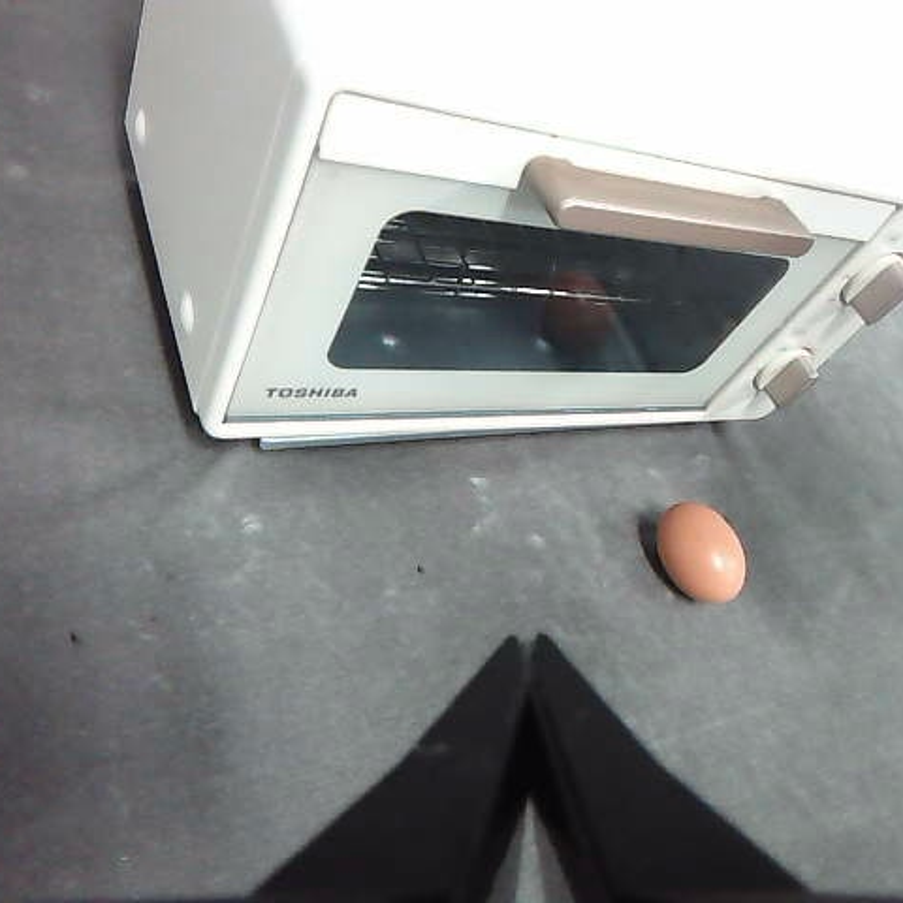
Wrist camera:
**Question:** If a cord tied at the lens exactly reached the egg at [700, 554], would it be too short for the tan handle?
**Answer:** no

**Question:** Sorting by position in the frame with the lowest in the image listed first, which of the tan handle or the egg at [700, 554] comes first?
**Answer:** the egg

